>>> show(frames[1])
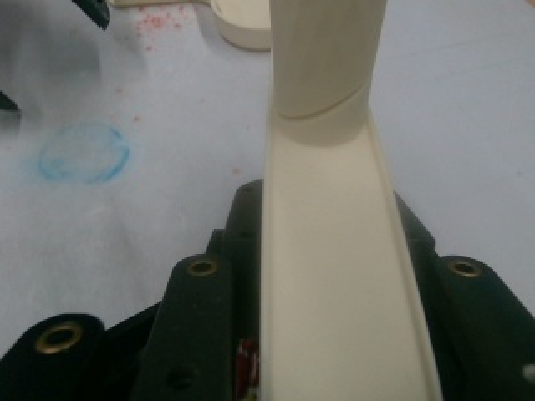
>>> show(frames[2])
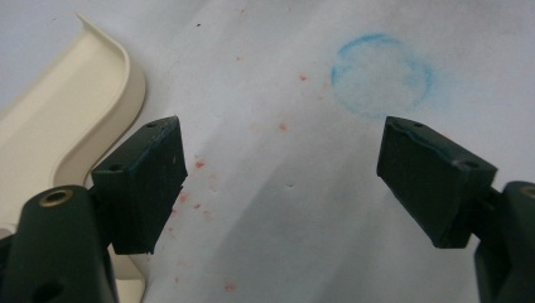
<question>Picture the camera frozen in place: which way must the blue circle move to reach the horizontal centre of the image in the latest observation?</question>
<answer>left</answer>
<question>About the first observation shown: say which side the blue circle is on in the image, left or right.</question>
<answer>left</answer>
